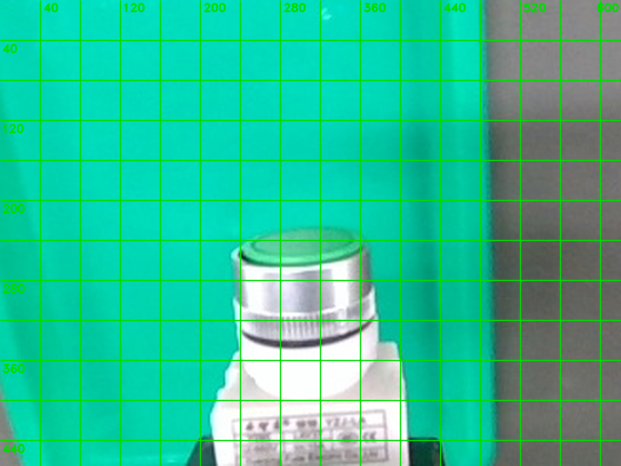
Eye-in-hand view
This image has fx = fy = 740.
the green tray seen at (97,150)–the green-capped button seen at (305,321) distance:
11.1 inches.
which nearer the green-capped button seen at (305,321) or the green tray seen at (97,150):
The green-capped button.
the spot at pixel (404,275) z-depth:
15.8 inches.
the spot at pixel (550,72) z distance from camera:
14.2 inches.
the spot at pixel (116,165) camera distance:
15.4 inches.
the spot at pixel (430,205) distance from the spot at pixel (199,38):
5.7 inches.
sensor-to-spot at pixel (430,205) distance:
15.2 inches.
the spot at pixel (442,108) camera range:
14.0 inches.
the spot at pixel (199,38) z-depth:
14.5 inches.
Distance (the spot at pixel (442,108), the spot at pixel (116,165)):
6.7 inches.
